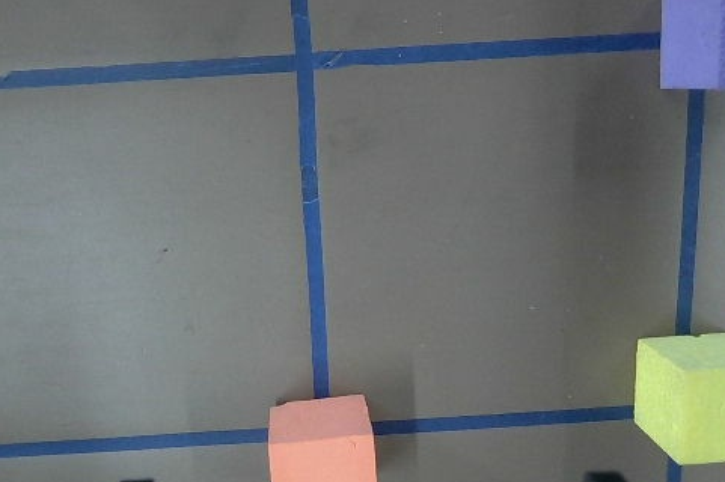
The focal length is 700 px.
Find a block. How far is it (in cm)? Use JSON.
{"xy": [710, 390], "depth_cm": 39.9}
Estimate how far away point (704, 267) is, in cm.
44.6
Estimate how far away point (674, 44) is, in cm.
40.1
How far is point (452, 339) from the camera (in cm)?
45.3
